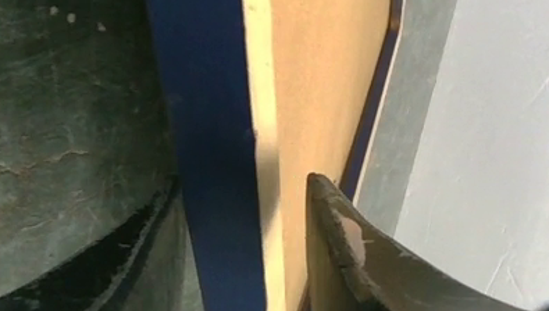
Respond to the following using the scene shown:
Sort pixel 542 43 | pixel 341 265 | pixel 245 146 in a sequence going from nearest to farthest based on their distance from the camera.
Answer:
pixel 341 265
pixel 245 146
pixel 542 43

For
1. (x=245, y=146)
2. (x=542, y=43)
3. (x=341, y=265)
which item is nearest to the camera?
(x=341, y=265)

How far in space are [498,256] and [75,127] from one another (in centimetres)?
74.1

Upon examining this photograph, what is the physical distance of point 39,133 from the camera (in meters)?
0.168

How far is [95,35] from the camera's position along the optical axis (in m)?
0.177

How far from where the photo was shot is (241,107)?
4.66 inches

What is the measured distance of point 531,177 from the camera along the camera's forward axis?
2.642 ft

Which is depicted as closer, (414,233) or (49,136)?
(49,136)

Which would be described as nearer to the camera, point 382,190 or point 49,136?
point 49,136

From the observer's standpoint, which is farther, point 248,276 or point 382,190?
point 382,190

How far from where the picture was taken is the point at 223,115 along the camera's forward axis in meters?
0.121

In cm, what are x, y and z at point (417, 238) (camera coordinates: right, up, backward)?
(19.7, -11.3, -84.8)

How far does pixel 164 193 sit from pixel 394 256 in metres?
0.053

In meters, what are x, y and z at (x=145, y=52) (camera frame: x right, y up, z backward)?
(-0.045, 0.036, -0.203)

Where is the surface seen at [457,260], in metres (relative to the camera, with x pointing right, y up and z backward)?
(0.247, -0.141, -0.832)

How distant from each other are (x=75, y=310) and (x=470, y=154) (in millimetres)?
809

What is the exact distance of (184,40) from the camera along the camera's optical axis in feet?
0.366

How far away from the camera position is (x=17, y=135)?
6.31 inches

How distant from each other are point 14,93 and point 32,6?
0.077ft

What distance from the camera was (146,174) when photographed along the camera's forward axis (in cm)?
22.4

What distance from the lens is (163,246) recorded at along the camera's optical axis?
4.28 inches

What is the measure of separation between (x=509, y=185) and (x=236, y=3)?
0.779 meters

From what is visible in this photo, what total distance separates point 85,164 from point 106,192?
0.017m
